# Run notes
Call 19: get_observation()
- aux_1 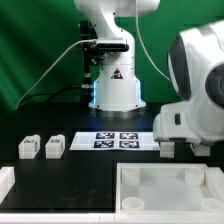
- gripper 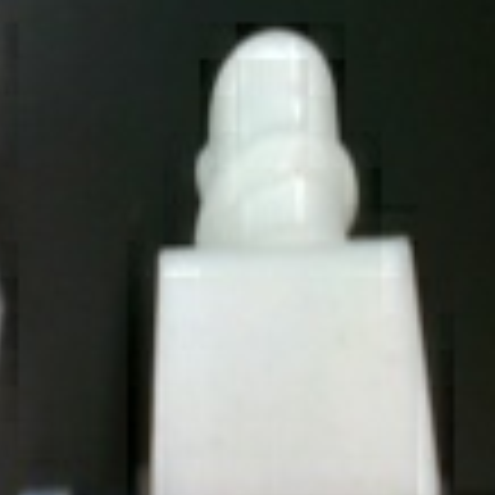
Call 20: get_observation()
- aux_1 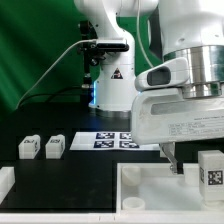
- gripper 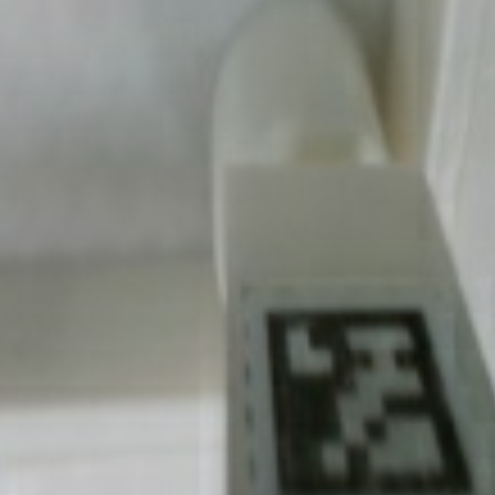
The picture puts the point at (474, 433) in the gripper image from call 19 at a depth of 13cm.
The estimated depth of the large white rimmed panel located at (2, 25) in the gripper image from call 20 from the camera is 13cm.
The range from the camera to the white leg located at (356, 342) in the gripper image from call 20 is 9cm.
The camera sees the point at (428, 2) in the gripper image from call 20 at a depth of 12cm.
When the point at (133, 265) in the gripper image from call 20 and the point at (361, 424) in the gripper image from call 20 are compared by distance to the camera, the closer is the point at (361, 424) in the gripper image from call 20.
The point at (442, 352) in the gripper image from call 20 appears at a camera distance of 9cm.
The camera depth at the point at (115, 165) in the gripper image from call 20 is 15cm.
